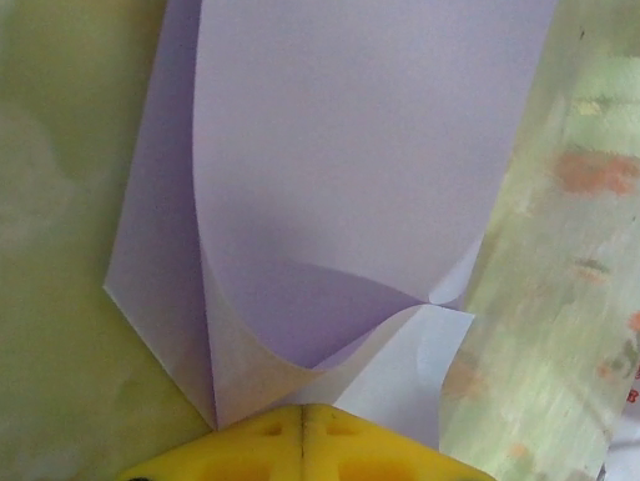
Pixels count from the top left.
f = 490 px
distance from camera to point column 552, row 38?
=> About 5.2 in
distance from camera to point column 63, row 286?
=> About 2.1 in
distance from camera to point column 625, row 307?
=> About 14.3 in
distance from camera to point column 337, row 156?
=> About 3.1 in
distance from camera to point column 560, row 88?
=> About 5.8 in
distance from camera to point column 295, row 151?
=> About 2.8 in
